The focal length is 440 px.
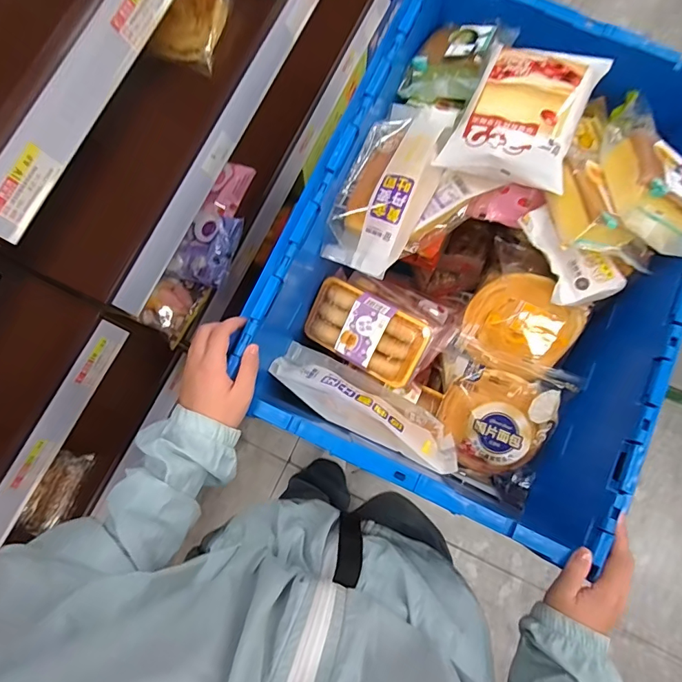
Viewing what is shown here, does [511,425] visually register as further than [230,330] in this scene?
Yes

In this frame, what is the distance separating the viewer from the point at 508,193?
54.8 cm

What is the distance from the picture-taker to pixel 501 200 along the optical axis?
0.548 m

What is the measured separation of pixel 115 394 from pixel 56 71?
592 mm

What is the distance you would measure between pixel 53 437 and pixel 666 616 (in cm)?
156.0

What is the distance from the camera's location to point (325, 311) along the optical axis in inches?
22.96

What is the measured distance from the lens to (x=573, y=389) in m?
0.532

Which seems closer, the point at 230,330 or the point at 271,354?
the point at 230,330

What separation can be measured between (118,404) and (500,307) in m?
0.693

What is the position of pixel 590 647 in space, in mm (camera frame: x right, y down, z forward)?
(222, 273, 394)

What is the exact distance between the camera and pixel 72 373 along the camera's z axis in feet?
1.803

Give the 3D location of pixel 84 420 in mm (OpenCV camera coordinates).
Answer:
(-460, 143, 793)

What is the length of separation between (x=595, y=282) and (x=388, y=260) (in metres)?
0.229

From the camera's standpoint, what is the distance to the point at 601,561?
1.343 ft

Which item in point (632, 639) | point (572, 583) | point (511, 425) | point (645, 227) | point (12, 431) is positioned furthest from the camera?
point (632, 639)

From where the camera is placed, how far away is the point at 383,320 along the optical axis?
544 millimetres

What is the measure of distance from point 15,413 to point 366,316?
1.614 ft

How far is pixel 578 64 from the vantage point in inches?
19.14

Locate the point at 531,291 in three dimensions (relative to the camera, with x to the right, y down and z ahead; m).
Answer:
(0.230, -0.060, 0.534)

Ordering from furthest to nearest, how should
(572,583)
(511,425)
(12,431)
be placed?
(12,431) > (511,425) > (572,583)

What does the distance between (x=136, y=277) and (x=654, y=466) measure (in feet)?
4.724

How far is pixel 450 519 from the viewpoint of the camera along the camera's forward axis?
1.241 metres

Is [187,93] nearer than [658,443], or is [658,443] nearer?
[187,93]
